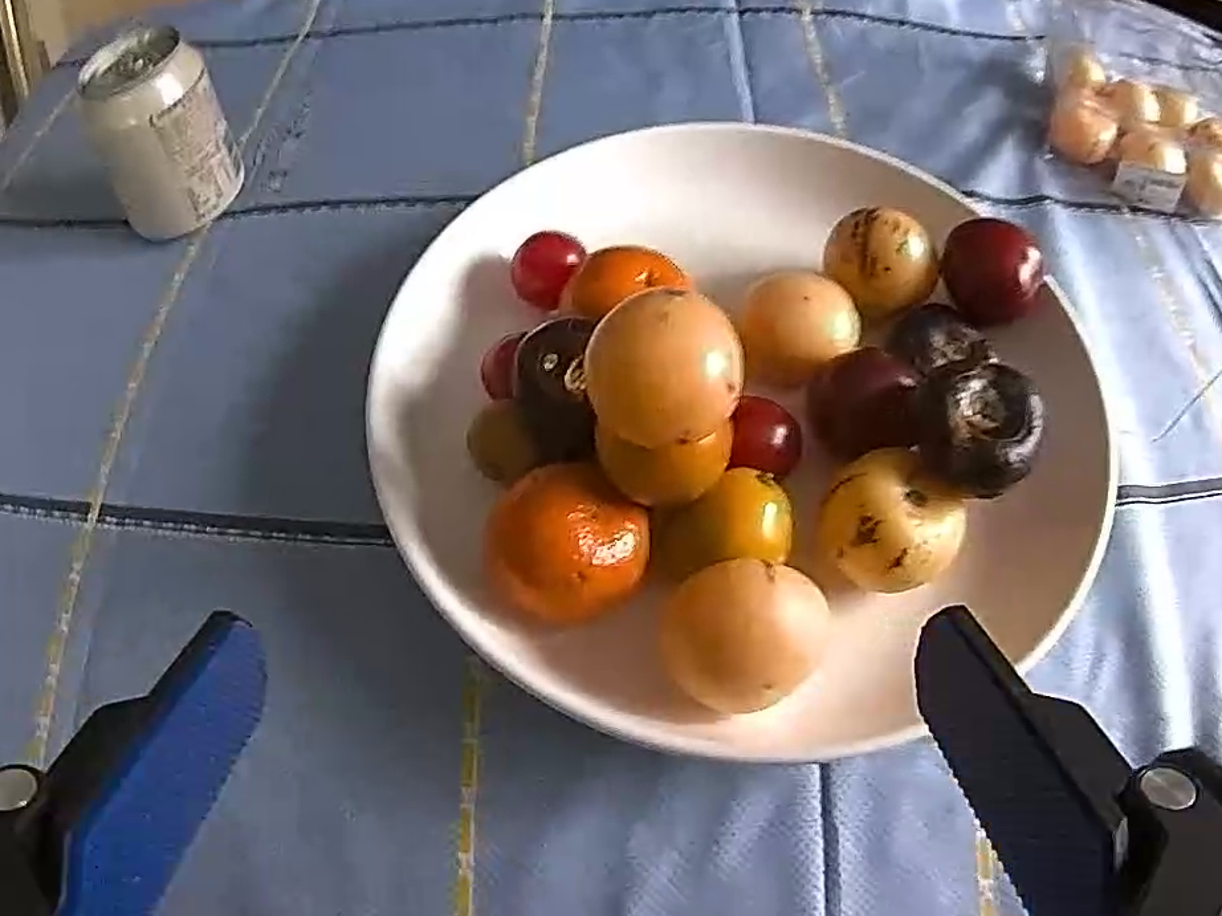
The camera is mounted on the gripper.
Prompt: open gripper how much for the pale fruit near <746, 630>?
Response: ~4.3 centimeters.

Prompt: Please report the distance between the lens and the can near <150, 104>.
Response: ~29.7 centimeters.

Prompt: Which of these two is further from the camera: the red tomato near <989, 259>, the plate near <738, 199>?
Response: The plate.

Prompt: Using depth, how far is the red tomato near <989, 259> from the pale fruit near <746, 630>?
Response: ~16.6 centimeters.

